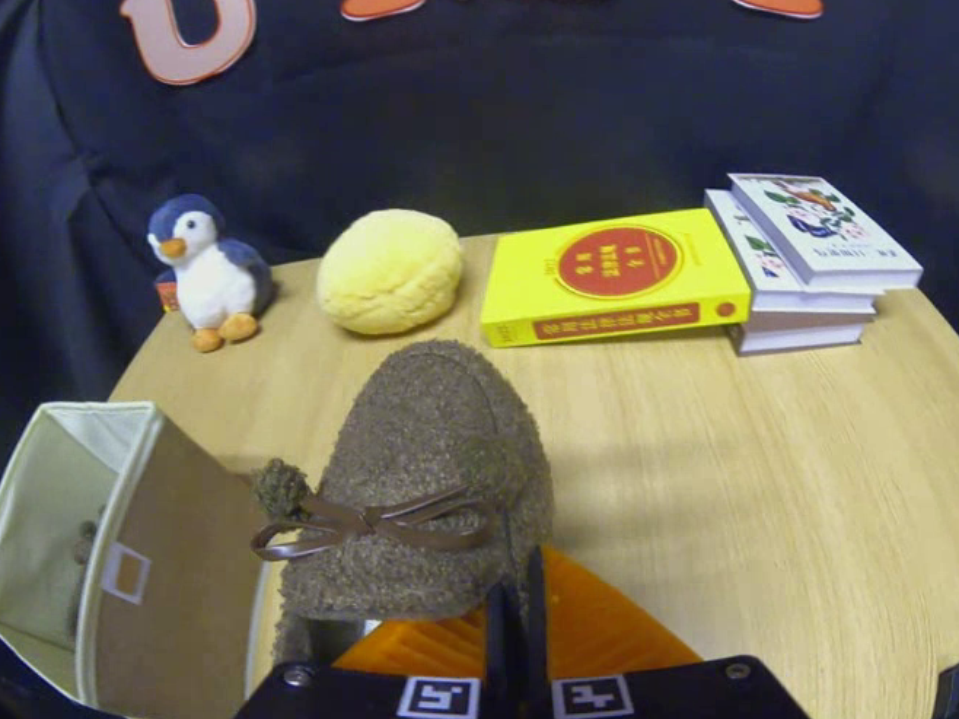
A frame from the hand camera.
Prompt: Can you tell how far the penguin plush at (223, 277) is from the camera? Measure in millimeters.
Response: That's 548 millimeters.

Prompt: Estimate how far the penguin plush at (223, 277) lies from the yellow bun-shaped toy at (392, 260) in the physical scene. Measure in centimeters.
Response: Roughly 27.0 centimeters in a straight line.

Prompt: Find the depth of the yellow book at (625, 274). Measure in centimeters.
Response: Close to 48.5 centimeters.

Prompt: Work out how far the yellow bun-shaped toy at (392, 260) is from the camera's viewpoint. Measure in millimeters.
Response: Depth: 487 millimeters.

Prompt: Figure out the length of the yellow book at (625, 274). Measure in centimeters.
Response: Around 27.4 centimeters long.

